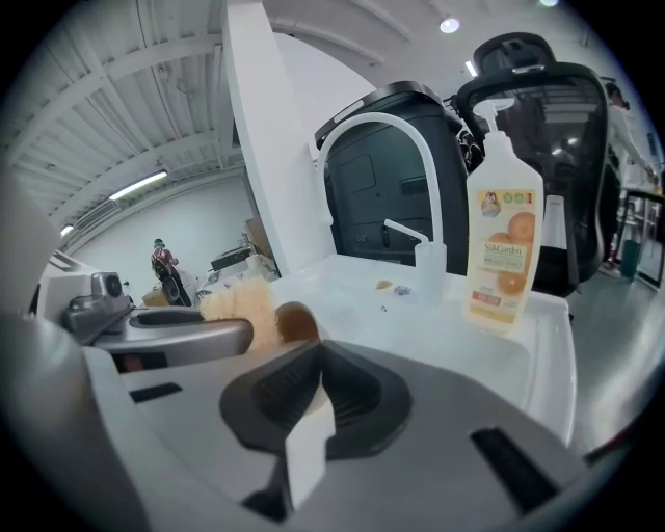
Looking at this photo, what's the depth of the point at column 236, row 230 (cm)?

Approx. 334.4 cm

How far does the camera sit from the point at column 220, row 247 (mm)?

Approx. 3225 mm

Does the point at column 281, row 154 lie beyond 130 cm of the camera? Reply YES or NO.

NO

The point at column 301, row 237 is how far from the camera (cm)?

Approx. 62.5 cm

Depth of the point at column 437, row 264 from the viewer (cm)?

Approx. 23.5 cm

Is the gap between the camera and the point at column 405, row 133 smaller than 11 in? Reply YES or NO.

NO

